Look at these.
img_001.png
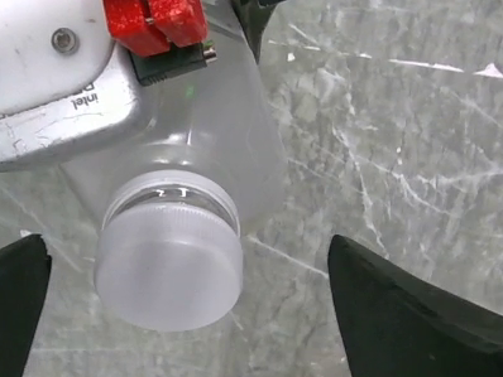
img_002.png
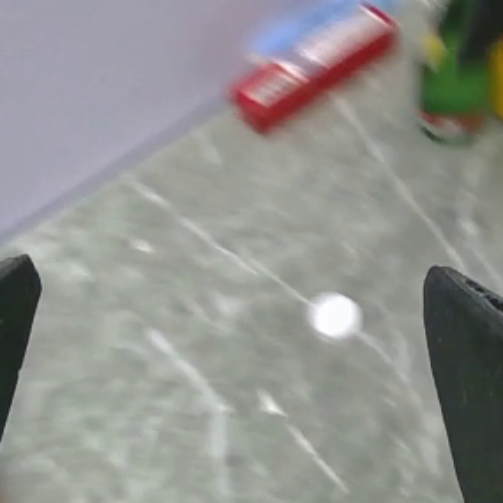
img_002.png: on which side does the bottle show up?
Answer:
Right.
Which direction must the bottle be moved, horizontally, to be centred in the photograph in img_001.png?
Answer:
Right.
